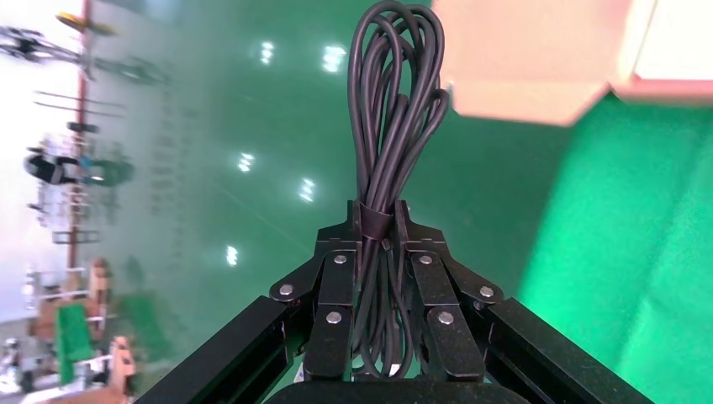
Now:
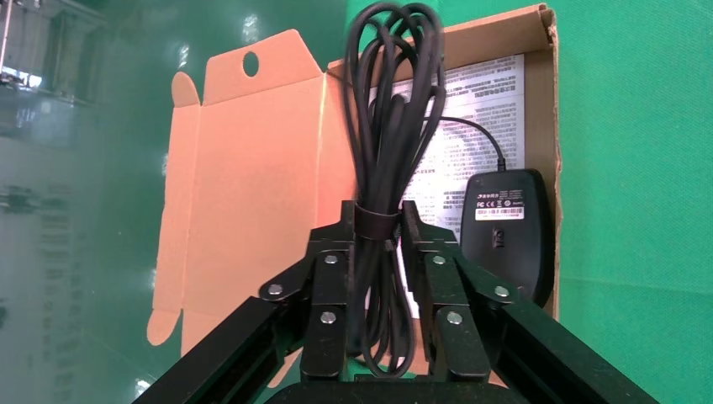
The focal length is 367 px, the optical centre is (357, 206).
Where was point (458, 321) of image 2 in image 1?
on the gripper
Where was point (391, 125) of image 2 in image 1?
moved
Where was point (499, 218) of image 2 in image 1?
out of view
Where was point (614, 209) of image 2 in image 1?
out of view
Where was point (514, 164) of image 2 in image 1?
out of view
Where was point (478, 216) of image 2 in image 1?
out of view
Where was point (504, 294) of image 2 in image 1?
on the gripper
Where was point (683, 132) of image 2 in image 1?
out of view
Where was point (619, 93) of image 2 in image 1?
out of view
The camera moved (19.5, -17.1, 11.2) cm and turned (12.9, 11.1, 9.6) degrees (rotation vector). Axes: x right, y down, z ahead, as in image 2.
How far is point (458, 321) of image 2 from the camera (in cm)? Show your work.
Match in image 1: it moves with the camera, so can't triangulate
Depth by eye ≈ 9.2 cm
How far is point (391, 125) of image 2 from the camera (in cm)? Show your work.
Match in image 1: it moved, so can't triangulate
Depth by eye ≈ 15.0 cm
